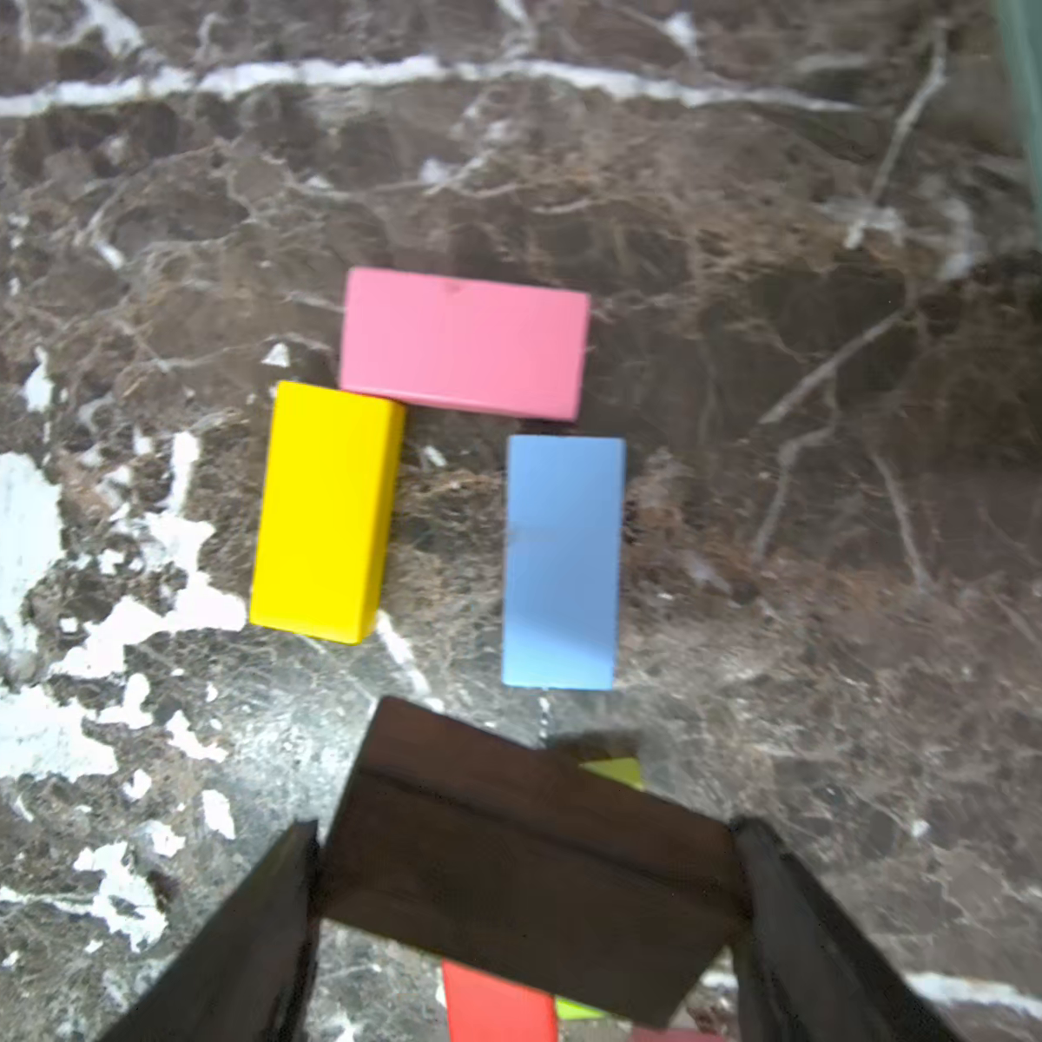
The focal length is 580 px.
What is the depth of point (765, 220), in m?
0.152
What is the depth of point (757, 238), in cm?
15.3
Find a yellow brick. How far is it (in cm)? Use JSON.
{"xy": [334, 439], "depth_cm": 14.8}
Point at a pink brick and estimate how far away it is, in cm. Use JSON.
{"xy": [468, 345], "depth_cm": 14.4}
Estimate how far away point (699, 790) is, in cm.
16.6
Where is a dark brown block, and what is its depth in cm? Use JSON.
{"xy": [508, 862], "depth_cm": 8.1}
